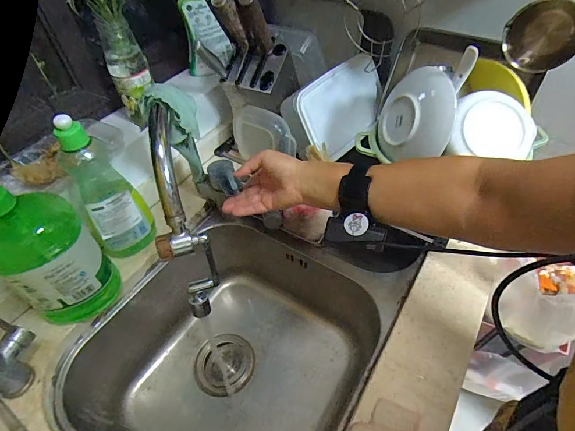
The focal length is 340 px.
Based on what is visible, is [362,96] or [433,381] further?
[362,96]

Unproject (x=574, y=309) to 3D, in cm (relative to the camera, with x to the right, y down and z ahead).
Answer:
(39.7, 13.0, 47.4)

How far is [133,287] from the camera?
0.572 m

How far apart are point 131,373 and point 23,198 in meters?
0.392

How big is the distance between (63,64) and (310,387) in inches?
26.80

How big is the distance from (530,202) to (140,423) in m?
0.659

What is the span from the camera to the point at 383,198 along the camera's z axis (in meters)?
0.383

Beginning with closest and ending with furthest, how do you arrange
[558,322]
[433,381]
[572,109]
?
[433,381] → [558,322] → [572,109]

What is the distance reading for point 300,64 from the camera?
0.655 meters

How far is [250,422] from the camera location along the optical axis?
0.599m

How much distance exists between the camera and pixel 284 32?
638 millimetres

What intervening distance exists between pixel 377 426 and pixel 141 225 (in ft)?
1.455

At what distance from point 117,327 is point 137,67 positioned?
0.474m

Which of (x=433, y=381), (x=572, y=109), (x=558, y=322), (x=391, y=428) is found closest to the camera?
(x=391, y=428)

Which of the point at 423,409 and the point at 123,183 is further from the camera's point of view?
the point at 123,183

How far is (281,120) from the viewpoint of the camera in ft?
2.070

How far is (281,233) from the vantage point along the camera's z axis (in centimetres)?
61.7

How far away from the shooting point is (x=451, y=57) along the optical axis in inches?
25.98

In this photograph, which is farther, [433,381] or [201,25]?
[201,25]

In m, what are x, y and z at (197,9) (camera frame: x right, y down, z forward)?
(-0.163, -0.371, 0.617)

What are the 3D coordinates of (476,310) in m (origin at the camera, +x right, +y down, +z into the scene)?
(0.276, 0.139, 0.502)

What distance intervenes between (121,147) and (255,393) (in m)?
0.498

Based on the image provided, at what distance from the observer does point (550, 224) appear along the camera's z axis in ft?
0.928
